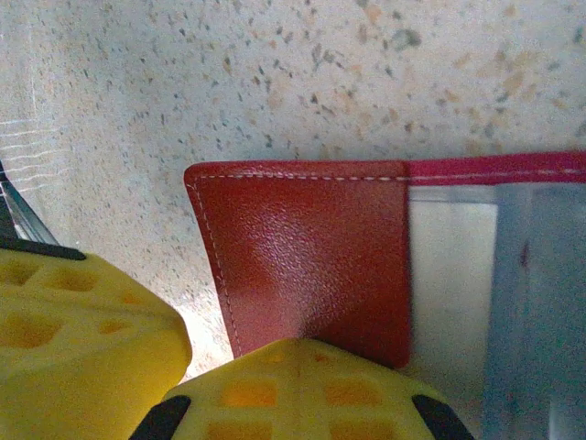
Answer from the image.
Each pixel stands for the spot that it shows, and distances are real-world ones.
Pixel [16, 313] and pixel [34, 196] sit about 0.388 m from each other.
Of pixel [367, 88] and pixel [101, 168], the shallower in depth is pixel [367, 88].
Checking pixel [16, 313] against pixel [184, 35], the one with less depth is pixel [16, 313].
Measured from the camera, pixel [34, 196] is 0.382 m away.
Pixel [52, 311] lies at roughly 0.073 m from the camera.
